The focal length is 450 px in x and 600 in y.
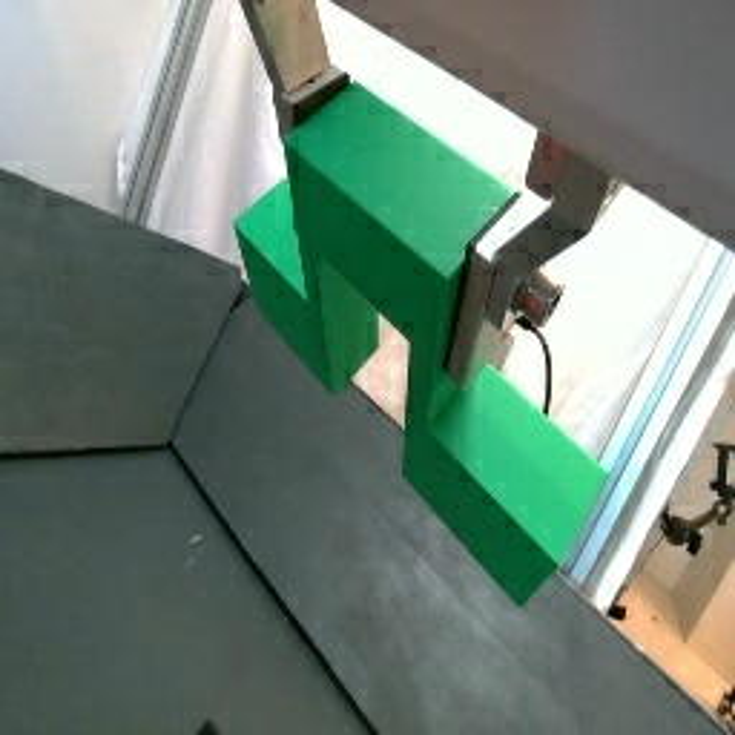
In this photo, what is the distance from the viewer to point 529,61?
60 millimetres

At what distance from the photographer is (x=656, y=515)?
0.458 m

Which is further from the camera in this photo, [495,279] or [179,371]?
[179,371]

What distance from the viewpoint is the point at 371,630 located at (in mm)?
427

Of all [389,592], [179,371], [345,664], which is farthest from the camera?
[179,371]

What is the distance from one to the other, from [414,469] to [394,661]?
0.994 feet

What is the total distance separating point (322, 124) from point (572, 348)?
48.5 centimetres

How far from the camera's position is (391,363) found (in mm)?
624

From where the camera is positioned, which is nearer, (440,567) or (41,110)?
(440,567)

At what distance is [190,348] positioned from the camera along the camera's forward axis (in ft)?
1.927

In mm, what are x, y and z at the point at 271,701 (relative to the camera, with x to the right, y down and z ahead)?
(-71, 202, 363)

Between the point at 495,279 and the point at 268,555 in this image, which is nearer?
the point at 495,279

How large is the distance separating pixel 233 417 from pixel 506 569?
0.459 meters

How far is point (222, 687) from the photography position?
0.350 metres

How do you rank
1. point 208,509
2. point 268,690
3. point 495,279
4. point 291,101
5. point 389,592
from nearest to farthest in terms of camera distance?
point 495,279 < point 291,101 < point 268,690 < point 389,592 < point 208,509

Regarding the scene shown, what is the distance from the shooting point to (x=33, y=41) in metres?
0.810

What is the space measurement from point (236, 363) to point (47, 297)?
0.222 m

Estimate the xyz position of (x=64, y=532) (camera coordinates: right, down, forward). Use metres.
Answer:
(-0.250, 0.103, 0.379)

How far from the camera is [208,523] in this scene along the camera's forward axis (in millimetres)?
486

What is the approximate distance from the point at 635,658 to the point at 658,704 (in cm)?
2.9

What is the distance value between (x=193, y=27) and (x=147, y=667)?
2.936 ft

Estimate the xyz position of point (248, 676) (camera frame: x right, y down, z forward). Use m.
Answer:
(-0.092, 0.190, 0.370)

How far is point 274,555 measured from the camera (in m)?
0.470
